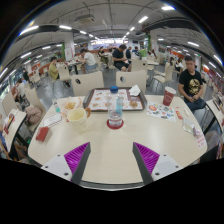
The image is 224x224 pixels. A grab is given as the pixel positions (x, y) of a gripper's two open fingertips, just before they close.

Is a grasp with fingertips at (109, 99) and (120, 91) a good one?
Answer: Yes

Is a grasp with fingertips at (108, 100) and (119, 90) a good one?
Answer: Yes

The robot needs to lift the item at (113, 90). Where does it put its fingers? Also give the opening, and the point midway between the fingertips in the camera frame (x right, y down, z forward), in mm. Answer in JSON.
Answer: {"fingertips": [[108, 91], [124, 95]], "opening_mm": 72, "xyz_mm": [14, -73, 344]}

